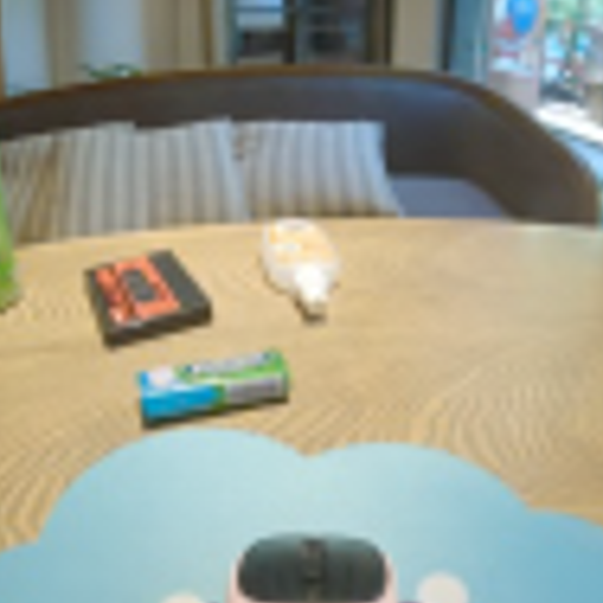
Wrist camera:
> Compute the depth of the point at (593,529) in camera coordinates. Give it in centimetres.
22
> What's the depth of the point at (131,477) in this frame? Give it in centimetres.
26
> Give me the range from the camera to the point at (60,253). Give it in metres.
0.53
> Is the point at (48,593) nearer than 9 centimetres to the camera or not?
no
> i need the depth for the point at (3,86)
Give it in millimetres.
2396
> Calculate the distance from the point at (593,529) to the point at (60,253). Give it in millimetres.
510
